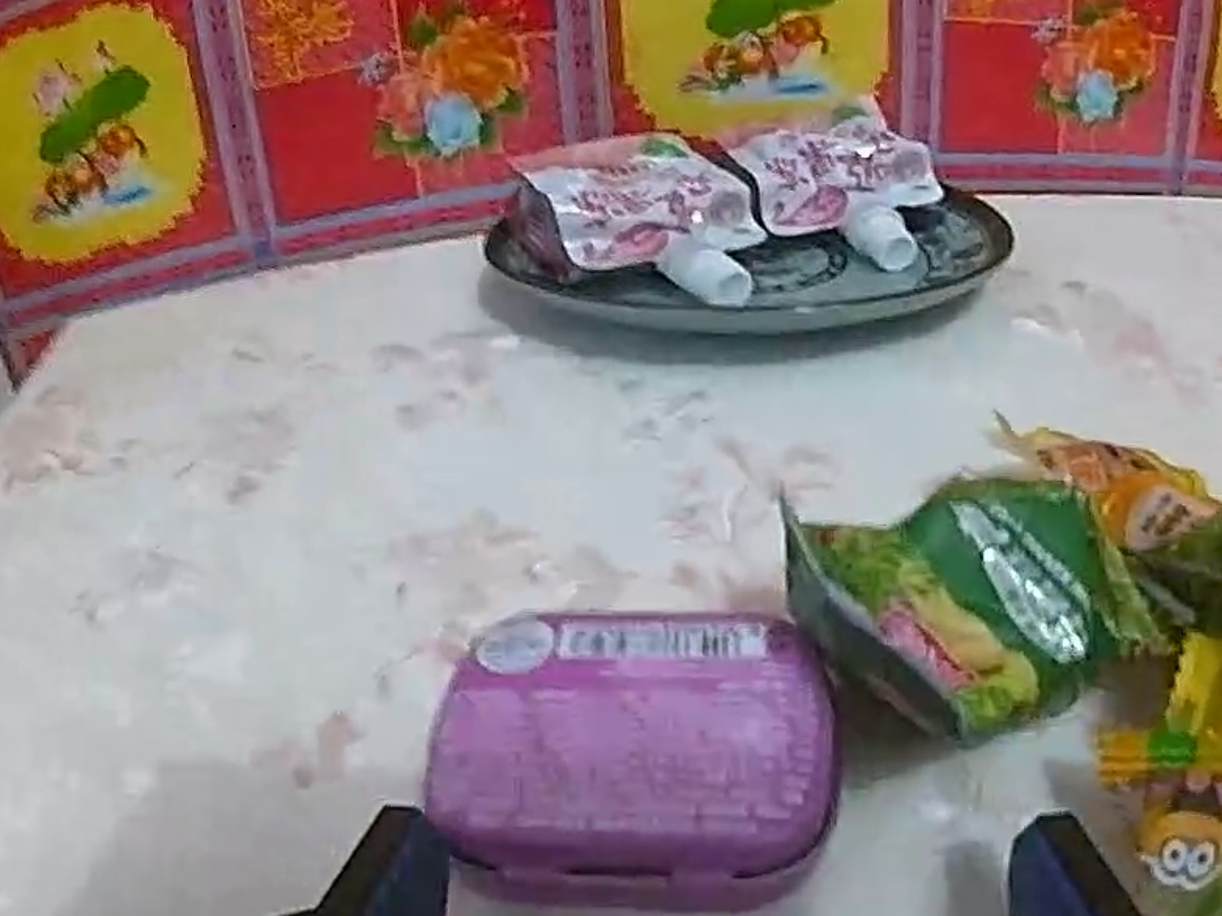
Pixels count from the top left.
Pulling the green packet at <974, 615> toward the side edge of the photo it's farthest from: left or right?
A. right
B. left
B. left
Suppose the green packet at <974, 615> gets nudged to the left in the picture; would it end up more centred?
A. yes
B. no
A. yes
